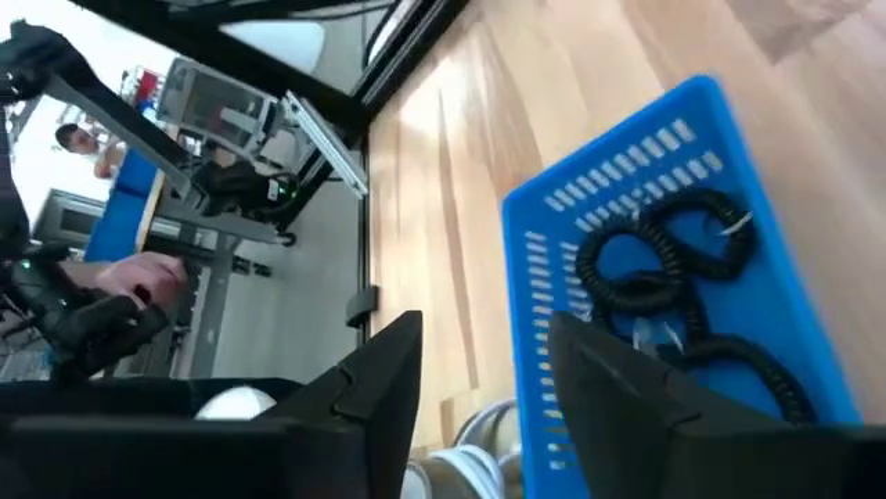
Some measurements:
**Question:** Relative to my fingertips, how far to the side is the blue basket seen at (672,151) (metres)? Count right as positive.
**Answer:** +0.091

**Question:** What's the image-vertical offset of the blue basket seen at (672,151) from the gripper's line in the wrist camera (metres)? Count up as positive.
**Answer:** +0.028

